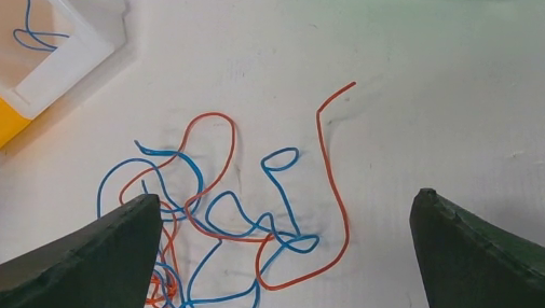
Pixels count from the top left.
Which is farther out, point (436, 97) or the white bin near (85, 34)? the white bin near (85, 34)
Is point (254, 188) or point (100, 91) the nearer one? point (254, 188)
Could you estimate how far point (522, 59) is from the camera, in mm? 210 mm
What is the depth value of point (91, 306), in mm? 98 mm
Distance of point (436, 97) relative to the white bin near (85, 34), in mm? 264 mm
Point (10, 188) or point (209, 116), farther from camera? point (10, 188)
Distance between point (10, 188) and point (100, 91) please
Measure in mm. 157 mm
If I drew a straight line from point (91, 306) to point (522, 59), how long would it be, in mm? 204 mm
